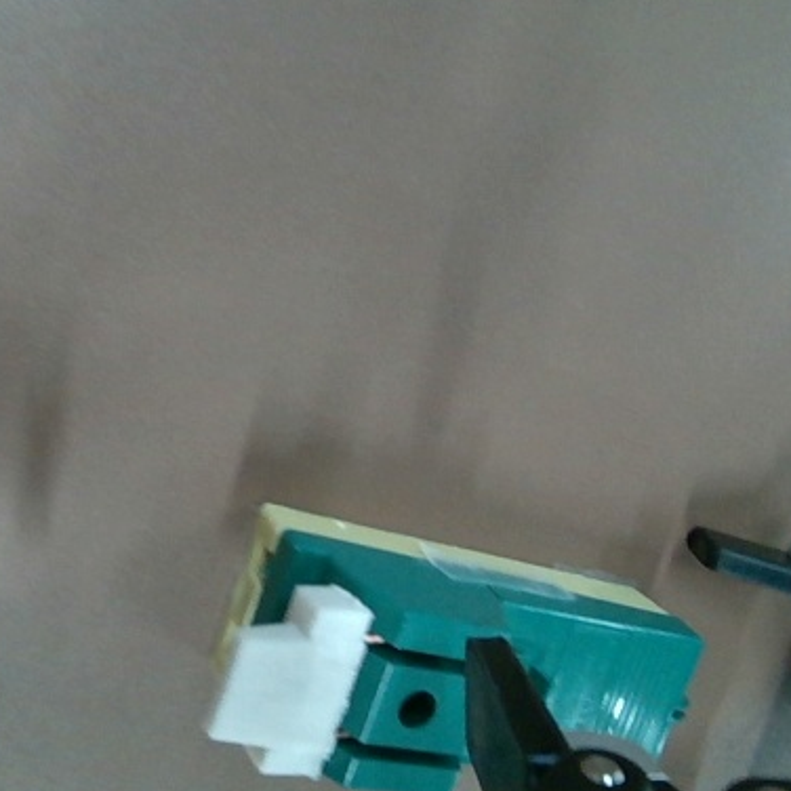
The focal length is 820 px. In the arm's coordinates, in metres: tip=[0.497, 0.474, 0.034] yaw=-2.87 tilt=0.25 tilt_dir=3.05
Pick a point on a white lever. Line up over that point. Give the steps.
White lever: pixel (291, 682)
Where the gripper would land: (227, 655)
Gap right in the picture: about 0.012 m
Gap up in the picture: about -0.003 m
Picture right, in the arm's axes = (cos(yaw), sin(yaw)) = (cos(-2.87), sin(-2.87)) = (-0.963, -0.268)
Picture up, in the arm's axes = (-sin(yaw), cos(yaw)) = (0.268, -0.963)
Move = gap right * picture right + gap up * picture up = 0.012 * (-0.963, -0.268) + (-0.003) * (0.268, -0.963) = (-0.012, 0.000) m
Goal = tip + move = (0.497, 0.474) + (-0.012, 0.000) = (0.485, 0.474) m
Length of the move = sqrt((-0.012)^2 + 0.000^2) = 0.012 m
Lined up already (within 0.02 m)? 0.012 < 0.02, so yes
